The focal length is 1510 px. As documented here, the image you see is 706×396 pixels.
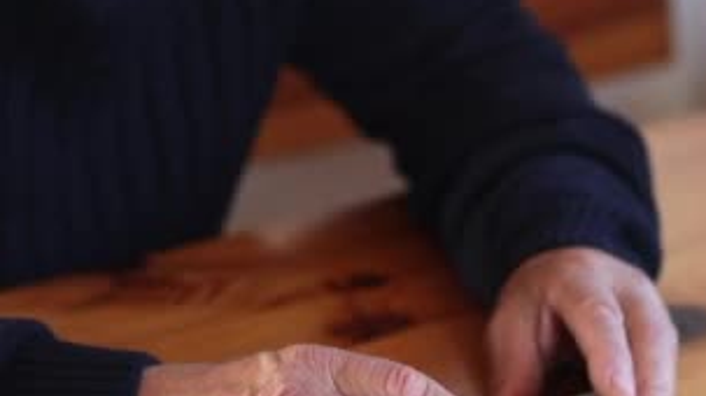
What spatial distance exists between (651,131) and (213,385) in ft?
1.94

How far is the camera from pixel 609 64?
1.72 metres

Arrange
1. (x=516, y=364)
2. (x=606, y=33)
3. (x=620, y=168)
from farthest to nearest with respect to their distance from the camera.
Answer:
1. (x=606, y=33)
2. (x=620, y=168)
3. (x=516, y=364)

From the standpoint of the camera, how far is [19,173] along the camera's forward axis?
1.03m

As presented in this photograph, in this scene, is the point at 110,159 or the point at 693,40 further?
the point at 693,40

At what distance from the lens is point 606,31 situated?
1710 millimetres

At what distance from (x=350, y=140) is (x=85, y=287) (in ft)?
2.49

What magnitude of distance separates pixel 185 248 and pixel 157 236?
0.11 meters

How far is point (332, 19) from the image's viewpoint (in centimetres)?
110

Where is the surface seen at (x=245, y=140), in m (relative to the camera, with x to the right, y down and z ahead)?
(-0.08, -0.04, 1.16)

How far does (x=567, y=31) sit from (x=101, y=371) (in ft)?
3.56

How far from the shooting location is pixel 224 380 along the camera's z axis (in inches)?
27.2

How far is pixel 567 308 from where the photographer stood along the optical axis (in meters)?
0.80

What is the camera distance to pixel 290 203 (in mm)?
1747

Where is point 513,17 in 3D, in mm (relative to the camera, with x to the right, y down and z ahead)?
(113, -127, 1072)

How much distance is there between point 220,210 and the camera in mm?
1173

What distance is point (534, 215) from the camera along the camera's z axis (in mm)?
898

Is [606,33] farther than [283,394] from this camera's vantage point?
Yes

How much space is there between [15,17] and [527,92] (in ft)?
1.12

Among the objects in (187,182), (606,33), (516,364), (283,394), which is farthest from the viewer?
(606,33)

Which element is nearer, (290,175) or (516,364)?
(516,364)

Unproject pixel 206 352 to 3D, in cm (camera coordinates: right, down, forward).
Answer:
(-8, 9, 85)

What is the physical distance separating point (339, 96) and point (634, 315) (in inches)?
16.5
